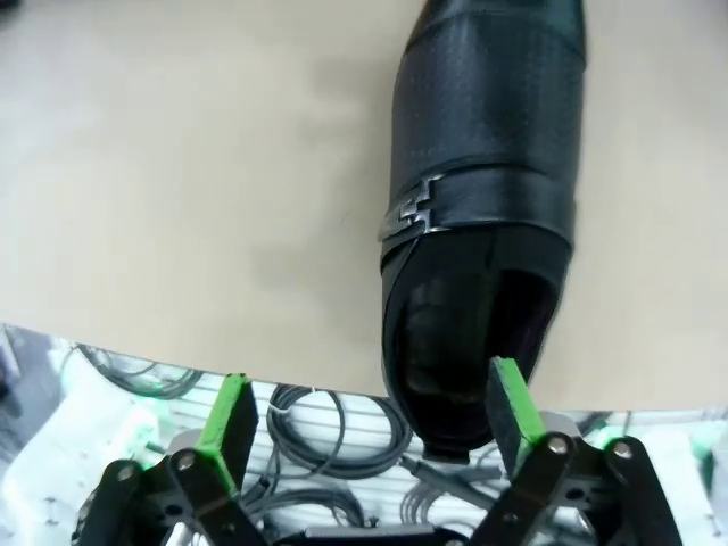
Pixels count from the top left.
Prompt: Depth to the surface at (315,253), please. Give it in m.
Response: 0.253 m

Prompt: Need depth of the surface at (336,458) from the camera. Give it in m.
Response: 0.525 m

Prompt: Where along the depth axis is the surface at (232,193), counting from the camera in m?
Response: 0.243 m

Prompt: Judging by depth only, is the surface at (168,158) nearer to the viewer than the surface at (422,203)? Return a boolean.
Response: False

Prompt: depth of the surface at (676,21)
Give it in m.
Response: 0.156 m

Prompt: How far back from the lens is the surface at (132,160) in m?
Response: 0.241 m

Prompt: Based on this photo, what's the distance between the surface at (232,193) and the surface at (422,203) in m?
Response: 0.136 m

